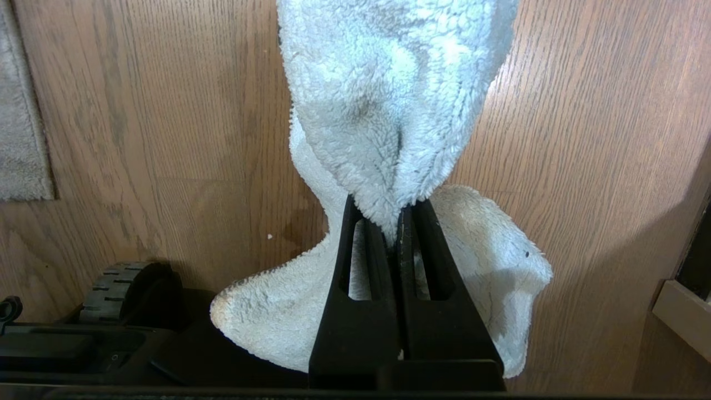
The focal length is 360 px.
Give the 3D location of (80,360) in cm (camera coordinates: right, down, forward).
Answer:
(-26.0, 15.7, 33.7)

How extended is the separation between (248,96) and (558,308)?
21.83 inches

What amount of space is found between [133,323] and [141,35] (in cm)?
35.9

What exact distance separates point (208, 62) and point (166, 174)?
0.549 feet

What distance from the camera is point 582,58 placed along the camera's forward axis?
0.42m

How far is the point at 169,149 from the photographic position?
0.49 metres

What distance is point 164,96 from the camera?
465 millimetres

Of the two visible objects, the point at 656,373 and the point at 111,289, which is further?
the point at 656,373

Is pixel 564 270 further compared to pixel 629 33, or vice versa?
pixel 564 270

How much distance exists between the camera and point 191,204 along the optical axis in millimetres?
514

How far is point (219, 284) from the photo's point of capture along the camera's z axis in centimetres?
55.9

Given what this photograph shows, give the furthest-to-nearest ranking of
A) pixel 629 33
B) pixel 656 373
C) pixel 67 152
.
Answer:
pixel 656 373
pixel 67 152
pixel 629 33

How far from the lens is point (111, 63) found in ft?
1.49

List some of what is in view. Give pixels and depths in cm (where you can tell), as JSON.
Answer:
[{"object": "wheel", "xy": [125, 285], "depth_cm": 44.9}, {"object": "pale mint-blue cloth", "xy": [388, 100]}]

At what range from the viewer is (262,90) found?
457 mm

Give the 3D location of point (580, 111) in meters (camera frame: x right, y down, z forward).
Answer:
(0.289, -0.108, 0.446)

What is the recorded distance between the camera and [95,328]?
0.38 m

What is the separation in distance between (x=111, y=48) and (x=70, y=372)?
0.37 m
